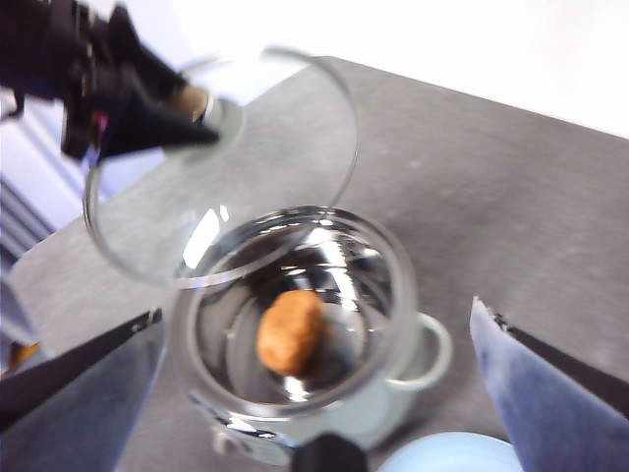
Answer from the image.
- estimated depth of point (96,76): 28.2 cm
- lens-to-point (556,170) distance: 62.9 cm
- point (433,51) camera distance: 79.7 cm
